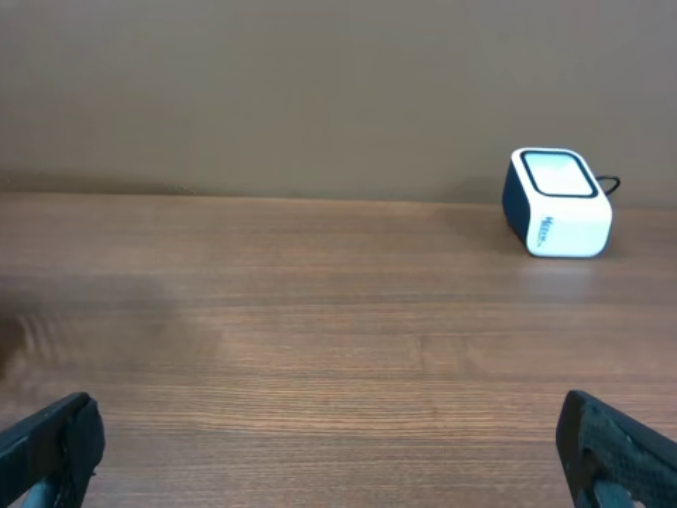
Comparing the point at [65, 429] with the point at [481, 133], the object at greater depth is the point at [481, 133].
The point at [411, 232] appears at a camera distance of 54.8 centimetres.
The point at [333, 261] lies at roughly 48.3 centimetres from the camera.
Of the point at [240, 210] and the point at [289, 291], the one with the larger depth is the point at [240, 210].
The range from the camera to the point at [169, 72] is 54.8 centimetres.
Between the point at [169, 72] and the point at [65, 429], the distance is 55.2 centimetres.
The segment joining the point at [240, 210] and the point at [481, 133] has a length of 32.6 centimetres.
